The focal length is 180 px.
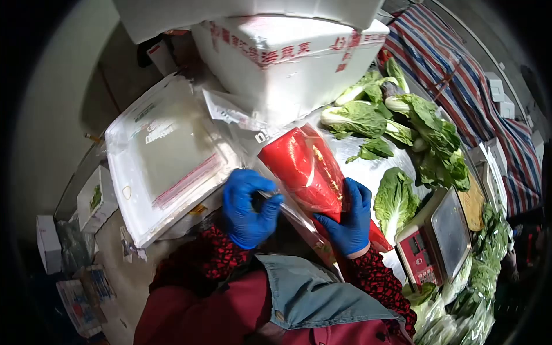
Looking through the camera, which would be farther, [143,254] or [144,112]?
[143,254]

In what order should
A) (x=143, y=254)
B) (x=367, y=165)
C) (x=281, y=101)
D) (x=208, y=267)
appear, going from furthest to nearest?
(x=143, y=254) → (x=367, y=165) → (x=281, y=101) → (x=208, y=267)

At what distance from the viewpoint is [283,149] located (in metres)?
0.29

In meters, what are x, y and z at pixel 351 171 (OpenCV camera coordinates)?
(0.244, -0.005, 0.540)

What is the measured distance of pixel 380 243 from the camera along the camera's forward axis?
0.30 metres

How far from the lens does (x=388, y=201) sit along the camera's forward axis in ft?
1.67

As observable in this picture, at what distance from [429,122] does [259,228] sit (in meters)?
0.67

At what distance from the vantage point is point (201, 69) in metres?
0.69

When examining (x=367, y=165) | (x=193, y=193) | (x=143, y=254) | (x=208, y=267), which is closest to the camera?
(x=208, y=267)

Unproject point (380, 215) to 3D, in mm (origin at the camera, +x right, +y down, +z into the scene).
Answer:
(339, 137, 498)

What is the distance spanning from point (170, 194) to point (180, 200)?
0.05 m

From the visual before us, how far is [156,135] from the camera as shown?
0.55 metres

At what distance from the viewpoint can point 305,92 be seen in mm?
448

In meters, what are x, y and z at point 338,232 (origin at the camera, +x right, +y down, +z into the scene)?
(0.108, 0.102, 0.283)

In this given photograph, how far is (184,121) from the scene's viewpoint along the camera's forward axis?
22.05 inches

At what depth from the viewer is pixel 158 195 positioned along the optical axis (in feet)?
1.59

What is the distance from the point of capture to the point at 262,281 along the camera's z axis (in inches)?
8.86

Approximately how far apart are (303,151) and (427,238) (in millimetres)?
522

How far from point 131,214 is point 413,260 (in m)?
0.99

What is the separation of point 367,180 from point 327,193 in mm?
322

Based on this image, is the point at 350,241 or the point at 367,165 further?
the point at 367,165

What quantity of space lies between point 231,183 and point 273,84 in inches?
9.39

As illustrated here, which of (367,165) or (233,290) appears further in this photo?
(367,165)
